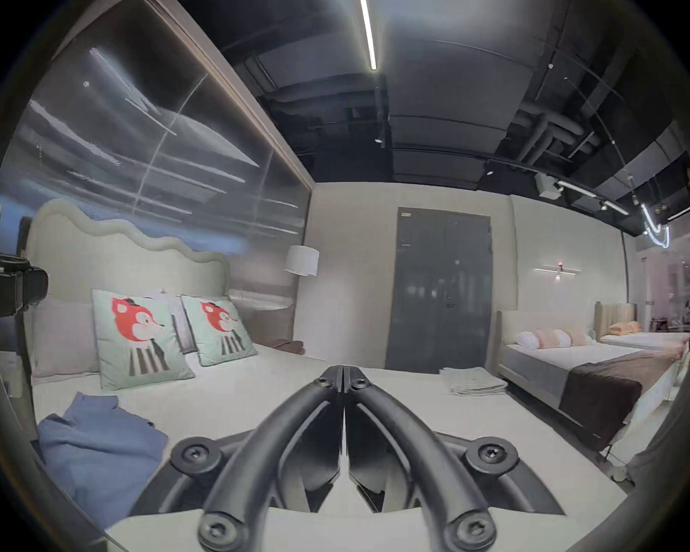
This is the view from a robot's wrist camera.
Which is closer to where the photo was taken from, pixel (x=510, y=186) or pixel (x=205, y=353)?
pixel (x=205, y=353)
Straight-line distance, pixel (x=510, y=186) to pixel (x=205, y=353) in m?
4.28
Where along the depth axis is pixel (x=288, y=260), counting from the camera in m?
2.33
Distance of pixel (x=212, y=203) from the lens in m?
1.40
Estimate the camera's range to pixel (x=214, y=200). Use m.
1.42
Is the gap between the camera and pixel (x=191, y=363) smaller than 0.6 m? Yes or no?
no
